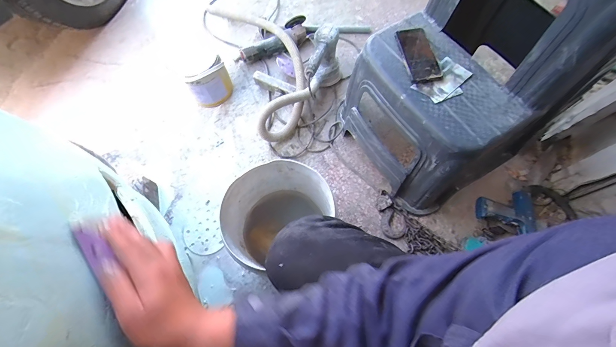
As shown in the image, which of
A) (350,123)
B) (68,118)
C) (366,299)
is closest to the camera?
(366,299)

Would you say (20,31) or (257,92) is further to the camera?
(20,31)

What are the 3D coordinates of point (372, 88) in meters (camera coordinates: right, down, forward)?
(0.166, -0.220, 0.763)

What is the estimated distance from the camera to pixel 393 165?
2.667 ft

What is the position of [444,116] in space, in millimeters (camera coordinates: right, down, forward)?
(305, -128, 656)

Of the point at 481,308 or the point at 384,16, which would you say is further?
the point at 384,16

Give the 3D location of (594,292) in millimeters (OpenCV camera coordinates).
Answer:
(163, 68, 168)

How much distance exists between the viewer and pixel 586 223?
220mm

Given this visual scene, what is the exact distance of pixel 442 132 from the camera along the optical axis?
647mm

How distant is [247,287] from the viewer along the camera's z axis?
0.835 m

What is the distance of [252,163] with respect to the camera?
1000mm

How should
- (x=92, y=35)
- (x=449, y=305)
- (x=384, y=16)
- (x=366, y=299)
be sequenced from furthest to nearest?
1. (x=92, y=35)
2. (x=384, y=16)
3. (x=366, y=299)
4. (x=449, y=305)

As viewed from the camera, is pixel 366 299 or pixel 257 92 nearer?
pixel 366 299

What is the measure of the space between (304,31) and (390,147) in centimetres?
57.1

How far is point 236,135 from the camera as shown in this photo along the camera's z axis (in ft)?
3.454

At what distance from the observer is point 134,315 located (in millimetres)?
320

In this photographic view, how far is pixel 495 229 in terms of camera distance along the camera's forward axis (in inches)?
34.15

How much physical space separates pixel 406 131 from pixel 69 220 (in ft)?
2.175

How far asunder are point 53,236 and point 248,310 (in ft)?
0.760

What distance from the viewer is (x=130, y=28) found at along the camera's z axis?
140.6 cm

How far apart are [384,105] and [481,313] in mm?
583

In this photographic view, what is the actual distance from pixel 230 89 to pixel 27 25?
130.8 centimetres

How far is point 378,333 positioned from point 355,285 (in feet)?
0.185
